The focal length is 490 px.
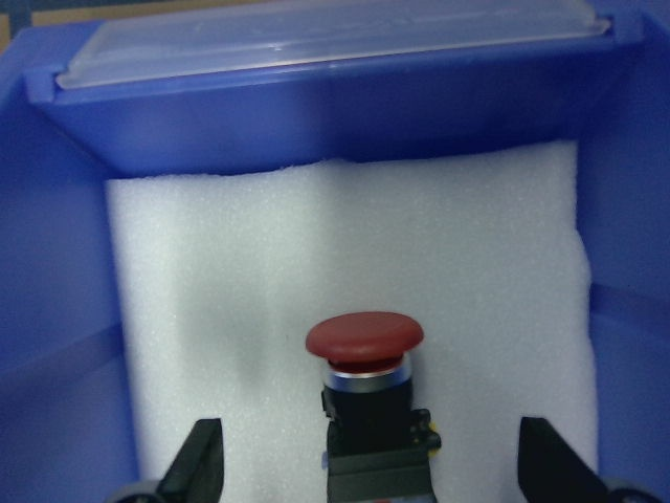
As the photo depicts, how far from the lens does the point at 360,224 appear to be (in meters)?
0.175

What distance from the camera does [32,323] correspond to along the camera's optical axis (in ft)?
0.443

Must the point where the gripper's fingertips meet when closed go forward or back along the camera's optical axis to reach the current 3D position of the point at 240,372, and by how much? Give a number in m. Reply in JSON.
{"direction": "forward", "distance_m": 0.019}

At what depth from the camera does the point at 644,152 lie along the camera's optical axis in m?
0.138

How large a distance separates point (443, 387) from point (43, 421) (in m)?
0.128

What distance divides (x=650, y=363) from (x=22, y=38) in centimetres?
21.8

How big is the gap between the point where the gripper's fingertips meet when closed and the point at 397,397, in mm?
17

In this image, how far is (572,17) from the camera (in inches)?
5.37

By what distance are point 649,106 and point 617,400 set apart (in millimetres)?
96

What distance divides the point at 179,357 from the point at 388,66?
124mm

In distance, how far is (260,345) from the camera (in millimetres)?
178

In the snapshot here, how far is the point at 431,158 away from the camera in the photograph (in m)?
0.173

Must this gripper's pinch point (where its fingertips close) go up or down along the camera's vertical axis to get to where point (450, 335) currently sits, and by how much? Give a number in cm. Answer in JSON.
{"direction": "up", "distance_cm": 2.8}

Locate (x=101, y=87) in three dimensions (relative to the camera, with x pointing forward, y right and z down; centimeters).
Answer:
(13.9, -6.8, -4.8)

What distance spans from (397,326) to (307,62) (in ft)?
0.273

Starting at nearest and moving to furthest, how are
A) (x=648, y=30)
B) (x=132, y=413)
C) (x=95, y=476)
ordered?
(x=648, y=30) < (x=95, y=476) < (x=132, y=413)

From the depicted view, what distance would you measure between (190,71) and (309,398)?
0.117 meters

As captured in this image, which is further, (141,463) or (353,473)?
(141,463)

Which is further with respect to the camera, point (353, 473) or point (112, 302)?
point (112, 302)

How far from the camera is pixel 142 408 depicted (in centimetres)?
18.0

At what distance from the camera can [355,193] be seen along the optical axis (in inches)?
6.85

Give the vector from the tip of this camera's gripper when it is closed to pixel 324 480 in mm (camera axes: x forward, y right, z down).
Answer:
(21, -18, 27)

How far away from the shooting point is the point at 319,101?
5.78 inches

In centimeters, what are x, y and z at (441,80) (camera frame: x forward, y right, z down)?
(14.2, 3.0, -5.1)

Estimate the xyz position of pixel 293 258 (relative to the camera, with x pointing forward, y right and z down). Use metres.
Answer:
(0.176, -0.016, 0.002)

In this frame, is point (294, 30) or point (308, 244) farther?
point (308, 244)

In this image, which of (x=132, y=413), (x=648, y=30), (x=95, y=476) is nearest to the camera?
(x=648, y=30)
